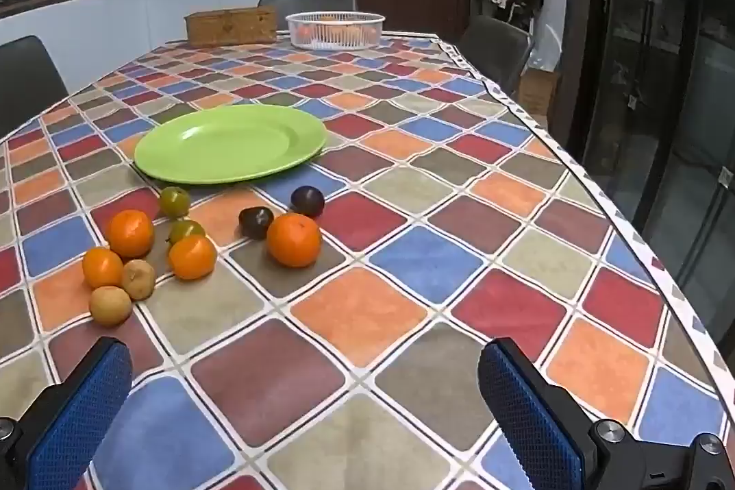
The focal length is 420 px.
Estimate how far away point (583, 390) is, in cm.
19.6
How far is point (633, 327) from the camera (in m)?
0.229
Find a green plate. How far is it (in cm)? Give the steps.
Position in the image: (221, 145)
Edge pixels: (134, 157), (326, 130)
Size in the image = sqrt((326 - 134)**2 + (157 - 130)**2) = 194 px
Physical size ~ 21.7 cm
Depth = focal length * physical size / size in the image = 420 * 21.7 / 194 = 47.0 cm
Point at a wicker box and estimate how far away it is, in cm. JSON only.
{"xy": [240, 25], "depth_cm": 107.4}
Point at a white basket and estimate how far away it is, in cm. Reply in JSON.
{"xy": [320, 31], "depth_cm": 94.8}
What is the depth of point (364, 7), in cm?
234.6
